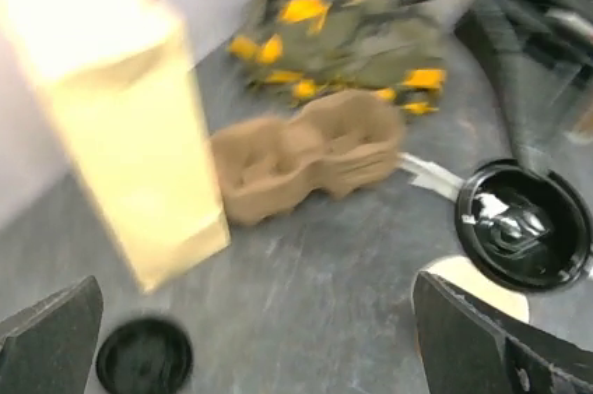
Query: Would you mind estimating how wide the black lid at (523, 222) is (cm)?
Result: 8.1
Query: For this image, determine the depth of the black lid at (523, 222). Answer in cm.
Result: 33.1
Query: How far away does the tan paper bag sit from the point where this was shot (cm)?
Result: 40.5
